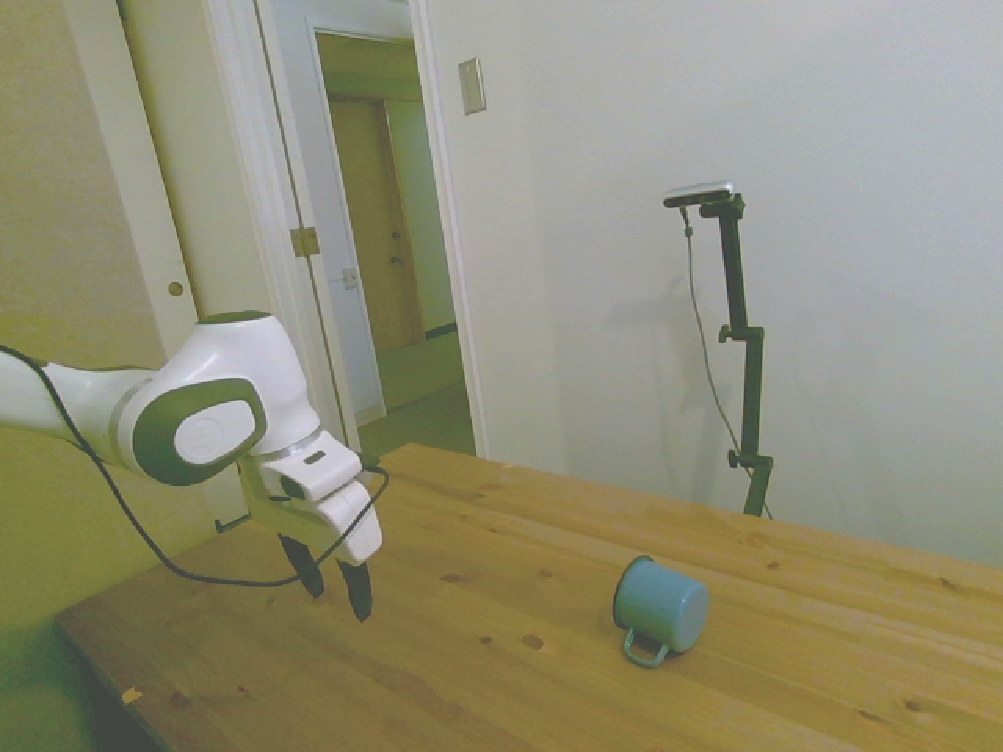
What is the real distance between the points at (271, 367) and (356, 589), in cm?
25.5
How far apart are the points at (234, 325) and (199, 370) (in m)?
0.052
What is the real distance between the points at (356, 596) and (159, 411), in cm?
28.6
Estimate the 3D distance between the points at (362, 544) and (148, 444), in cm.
21.2
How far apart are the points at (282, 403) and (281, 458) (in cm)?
5.4
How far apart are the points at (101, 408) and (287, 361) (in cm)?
16.2
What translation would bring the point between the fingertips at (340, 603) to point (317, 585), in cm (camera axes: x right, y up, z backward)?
-3.3, 1.4, -2.1
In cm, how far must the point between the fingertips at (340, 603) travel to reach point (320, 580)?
4.3
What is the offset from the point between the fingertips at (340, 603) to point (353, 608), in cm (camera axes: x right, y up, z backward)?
2.5, 1.1, 4.2
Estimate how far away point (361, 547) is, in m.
0.598
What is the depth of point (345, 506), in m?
0.589
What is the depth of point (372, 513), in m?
0.608
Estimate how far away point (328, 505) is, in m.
0.580
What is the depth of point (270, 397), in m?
0.577
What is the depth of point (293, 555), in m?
0.708
